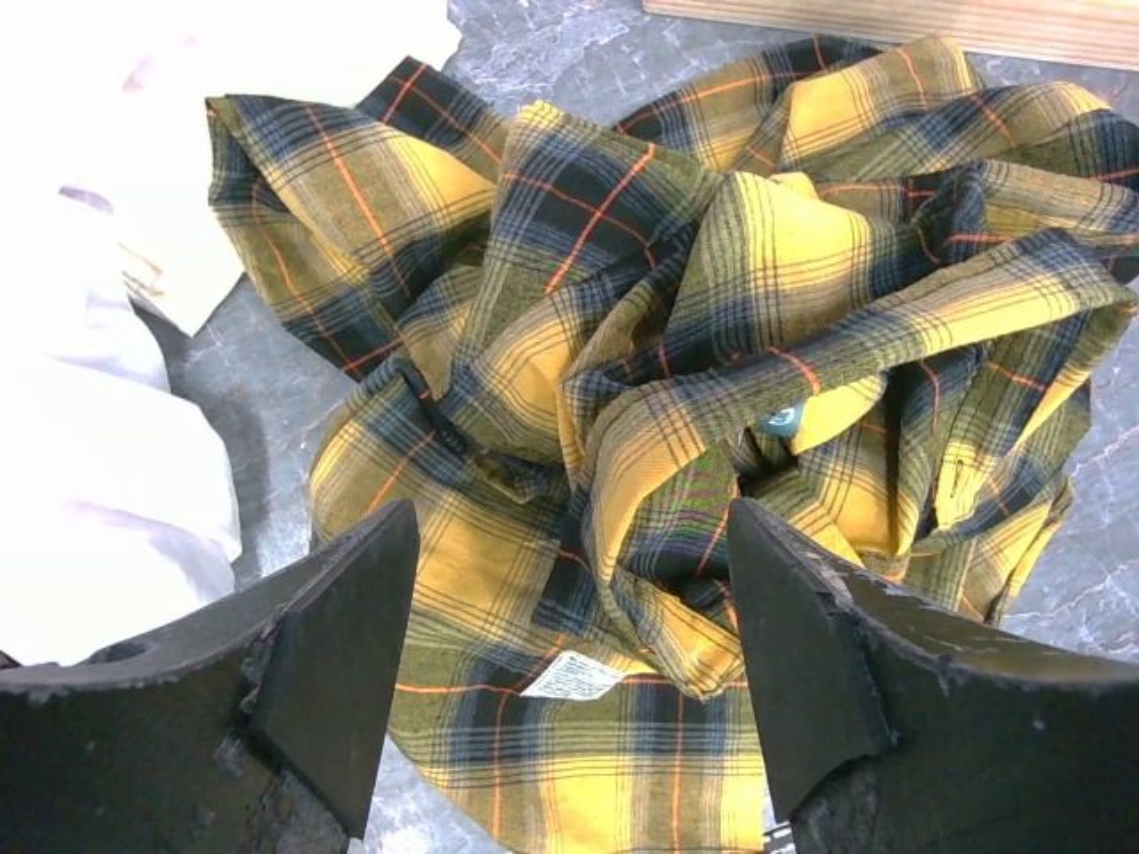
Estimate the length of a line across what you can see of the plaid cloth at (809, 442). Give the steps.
True size ~ 38.7 cm
Opposite edges: (314, 470), (1084, 427)
Size in the image = sqrt((1084 - 314)**2 + (470 - 427)**2) = 771 px
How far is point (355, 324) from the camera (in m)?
0.343
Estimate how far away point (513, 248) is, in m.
0.259
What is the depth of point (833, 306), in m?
0.253
